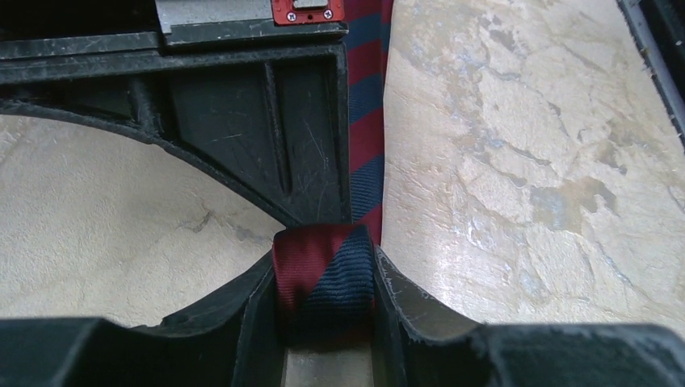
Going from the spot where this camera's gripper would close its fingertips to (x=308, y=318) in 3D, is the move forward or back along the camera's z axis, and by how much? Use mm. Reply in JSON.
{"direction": "back", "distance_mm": 38}

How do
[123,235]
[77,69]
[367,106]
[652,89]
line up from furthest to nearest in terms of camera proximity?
[652,89] → [367,106] → [123,235] → [77,69]

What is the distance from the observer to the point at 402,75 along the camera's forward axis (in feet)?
0.70

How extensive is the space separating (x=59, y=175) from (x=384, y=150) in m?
0.16

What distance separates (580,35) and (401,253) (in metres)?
0.21

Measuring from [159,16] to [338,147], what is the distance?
61 mm

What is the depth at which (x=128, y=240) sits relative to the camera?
0.15 metres

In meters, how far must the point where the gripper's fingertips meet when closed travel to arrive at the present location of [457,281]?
0.06

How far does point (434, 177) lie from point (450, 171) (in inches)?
0.40

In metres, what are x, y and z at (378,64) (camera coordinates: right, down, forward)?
(0.019, -0.078, 0.209)

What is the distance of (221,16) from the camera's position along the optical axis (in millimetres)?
89

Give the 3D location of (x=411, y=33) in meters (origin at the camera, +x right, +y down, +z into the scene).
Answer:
(0.043, -0.108, 0.232)

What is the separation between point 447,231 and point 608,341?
0.445ft

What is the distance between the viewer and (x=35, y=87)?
0.09 m

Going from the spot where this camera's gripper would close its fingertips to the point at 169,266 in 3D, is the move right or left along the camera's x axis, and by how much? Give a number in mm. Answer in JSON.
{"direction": "left", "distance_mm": 69}

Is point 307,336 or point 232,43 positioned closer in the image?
point 232,43

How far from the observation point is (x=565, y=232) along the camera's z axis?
0.557ft

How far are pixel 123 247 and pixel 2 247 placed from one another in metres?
0.05

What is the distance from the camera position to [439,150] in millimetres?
188

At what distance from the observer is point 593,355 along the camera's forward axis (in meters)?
0.03

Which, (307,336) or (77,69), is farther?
(307,336)

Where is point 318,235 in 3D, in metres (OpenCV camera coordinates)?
(-0.009, 0.014, 0.118)

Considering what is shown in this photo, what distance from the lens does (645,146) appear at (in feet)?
0.65

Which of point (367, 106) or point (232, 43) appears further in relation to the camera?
point (367, 106)

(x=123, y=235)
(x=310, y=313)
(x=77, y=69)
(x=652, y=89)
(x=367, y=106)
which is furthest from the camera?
(x=652, y=89)

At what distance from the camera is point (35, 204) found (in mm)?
159

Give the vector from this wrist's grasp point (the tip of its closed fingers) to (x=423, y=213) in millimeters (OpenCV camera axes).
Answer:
(45, -15, 22)
